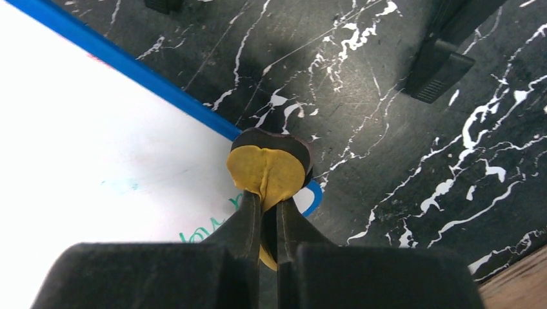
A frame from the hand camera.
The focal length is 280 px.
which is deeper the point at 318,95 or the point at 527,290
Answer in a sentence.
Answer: For the point at 318,95 versus the point at 527,290, the deeper object is the point at 527,290.
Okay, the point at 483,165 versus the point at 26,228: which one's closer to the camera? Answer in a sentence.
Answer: Out of the point at 483,165 and the point at 26,228, closest to the camera is the point at 483,165.
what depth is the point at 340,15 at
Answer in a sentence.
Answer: In this image, the depth of the point at 340,15 is roughly 15.9 cm.
